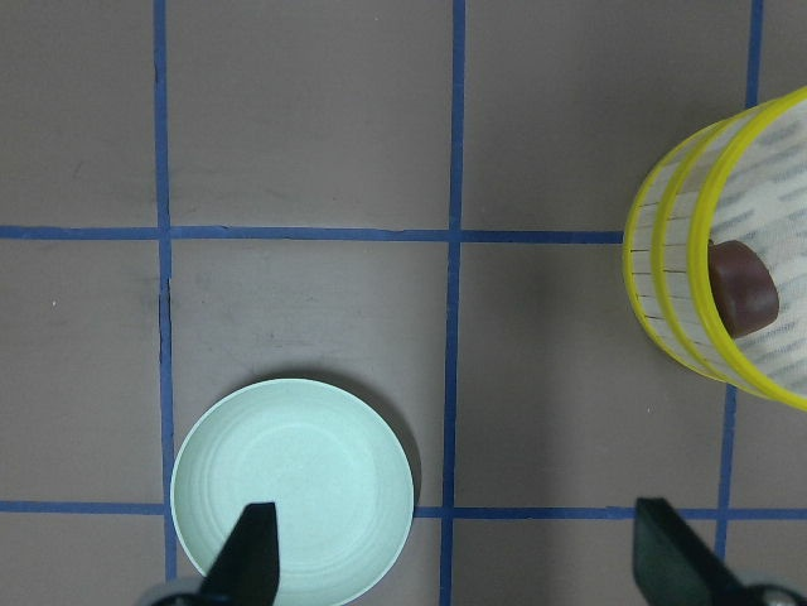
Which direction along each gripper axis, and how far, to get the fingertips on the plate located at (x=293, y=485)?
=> 11.3cm to the left, 13.5cm down, 32.9cm forward
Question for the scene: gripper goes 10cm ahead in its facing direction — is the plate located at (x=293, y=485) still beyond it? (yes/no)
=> Yes
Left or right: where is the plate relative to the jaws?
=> Left
